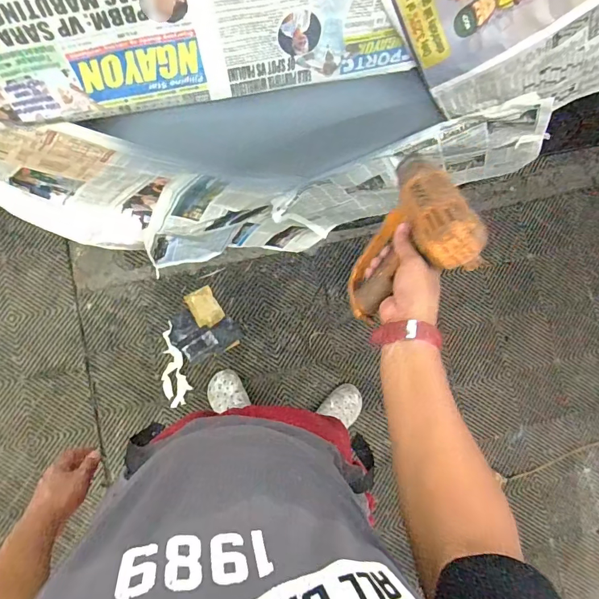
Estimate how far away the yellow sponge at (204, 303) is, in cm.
143.4
